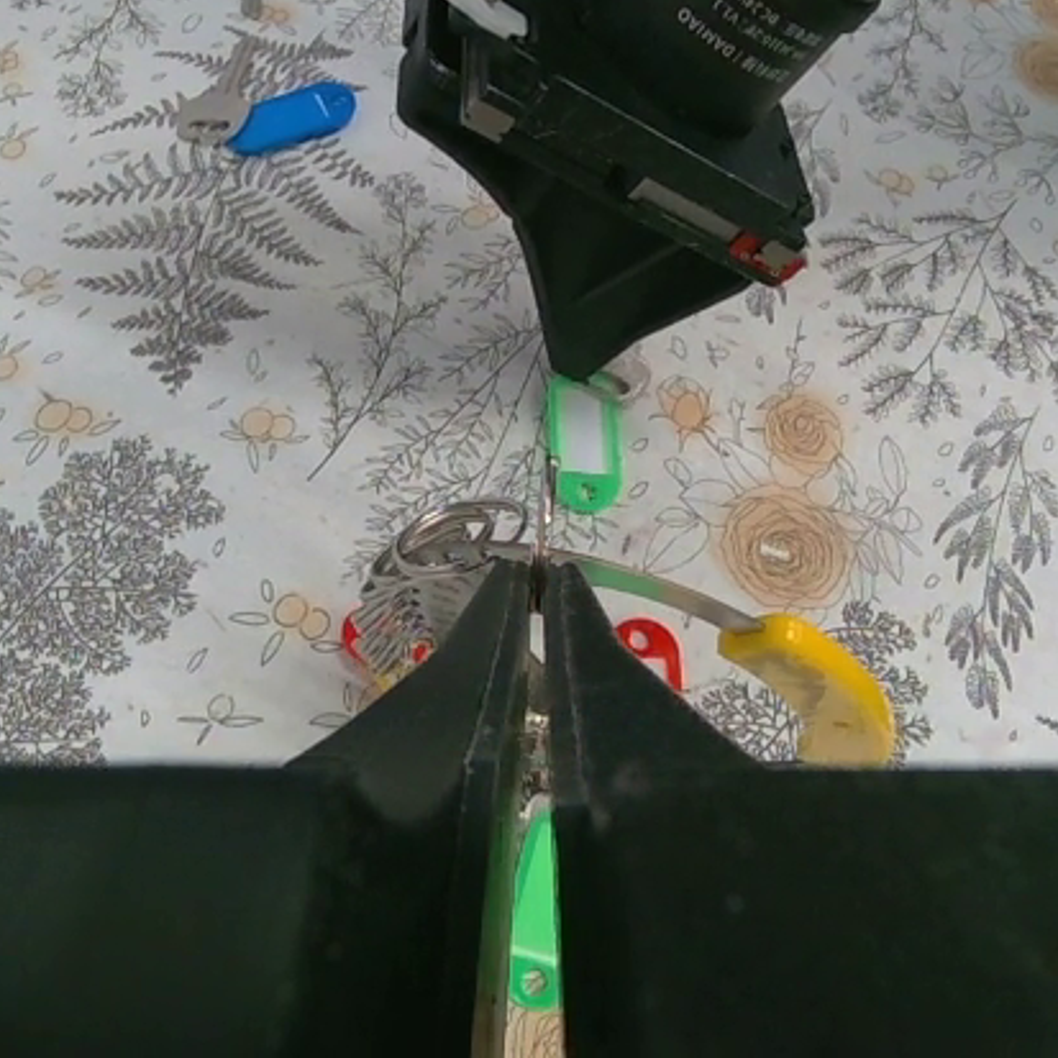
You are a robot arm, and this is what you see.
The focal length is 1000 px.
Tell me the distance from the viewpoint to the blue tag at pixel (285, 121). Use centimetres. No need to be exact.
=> Maybe 35 cm.
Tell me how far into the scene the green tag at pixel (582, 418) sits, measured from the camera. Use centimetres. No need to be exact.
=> Depth: 31 cm.
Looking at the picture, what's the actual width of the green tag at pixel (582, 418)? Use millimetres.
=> The green tag at pixel (582, 418): about 23 mm.
